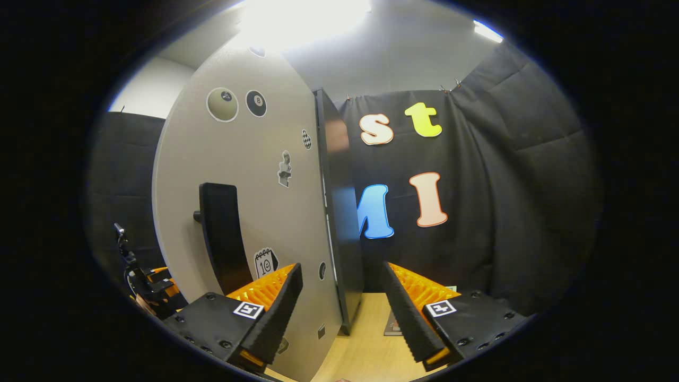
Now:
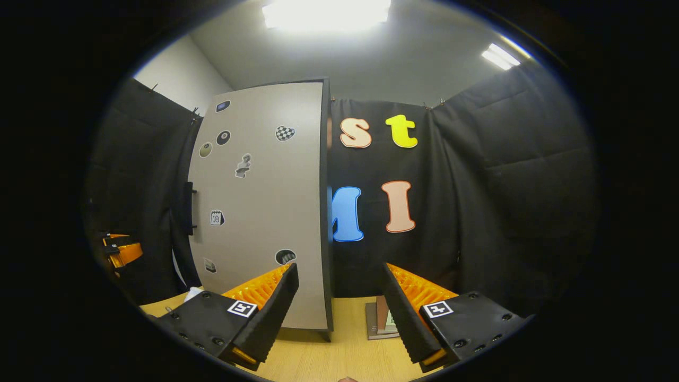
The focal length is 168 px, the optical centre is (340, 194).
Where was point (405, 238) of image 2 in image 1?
[437, 232]
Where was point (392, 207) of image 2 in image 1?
[422, 201]
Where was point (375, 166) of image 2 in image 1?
[400, 161]
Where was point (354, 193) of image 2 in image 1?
[381, 190]
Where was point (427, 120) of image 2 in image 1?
[449, 104]
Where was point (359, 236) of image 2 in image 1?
[390, 233]
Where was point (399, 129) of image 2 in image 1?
[420, 118]
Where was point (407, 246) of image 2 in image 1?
[440, 240]
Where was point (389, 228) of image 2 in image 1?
[420, 222]
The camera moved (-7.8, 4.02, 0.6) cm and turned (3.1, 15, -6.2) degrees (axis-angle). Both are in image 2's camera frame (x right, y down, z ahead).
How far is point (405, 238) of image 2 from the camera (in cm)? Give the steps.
In image 1: (437, 232)
Lens distortion: too large to triangulate
Depth by eye: about 80.2 cm
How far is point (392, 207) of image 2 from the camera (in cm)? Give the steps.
In image 1: (422, 201)
Lens distortion: too large to triangulate
Depth by eye: about 83.7 cm
